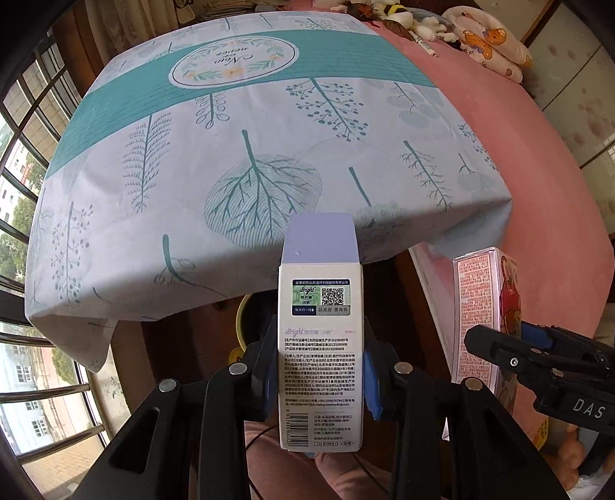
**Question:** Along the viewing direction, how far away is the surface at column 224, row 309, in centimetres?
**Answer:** 78.5 cm

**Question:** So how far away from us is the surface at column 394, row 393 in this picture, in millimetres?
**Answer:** 63 mm

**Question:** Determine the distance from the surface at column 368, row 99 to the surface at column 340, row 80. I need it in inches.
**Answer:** 2.0 in

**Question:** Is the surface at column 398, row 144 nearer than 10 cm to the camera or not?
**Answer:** no

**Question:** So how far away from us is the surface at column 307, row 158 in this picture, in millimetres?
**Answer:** 196 mm

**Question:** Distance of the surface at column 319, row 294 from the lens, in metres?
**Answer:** 0.088 m

